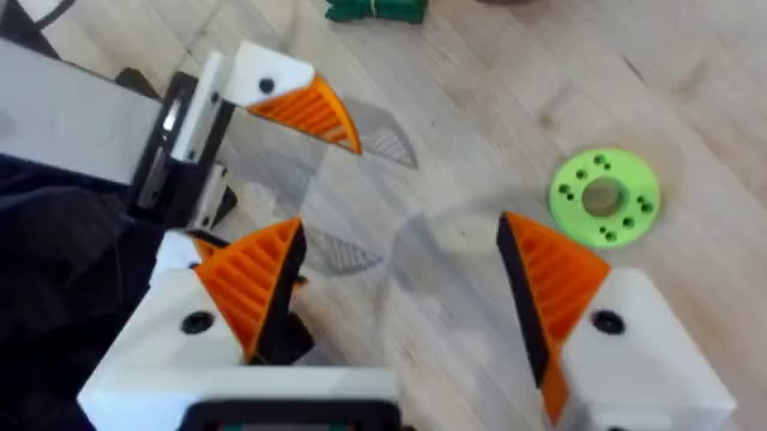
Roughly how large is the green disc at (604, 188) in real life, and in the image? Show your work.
Real size ≈ 8.6 cm
Endpoints: (604, 149), (604, 247)
Size in pixels = 247 - 149 = 98 px
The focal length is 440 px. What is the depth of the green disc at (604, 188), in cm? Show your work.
Distance from the camera = focal length · real size / size in pixels = 440 · 8.6 / 98 = 38.6 cm
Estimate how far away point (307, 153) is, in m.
0.46
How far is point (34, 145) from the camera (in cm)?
22.9
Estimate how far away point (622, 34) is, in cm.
39.1
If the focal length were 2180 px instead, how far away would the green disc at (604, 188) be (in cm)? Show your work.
Distance from the camera = focal length · real size / size in pixels = 2180 · 8.6 / 98 = 191.3 cm
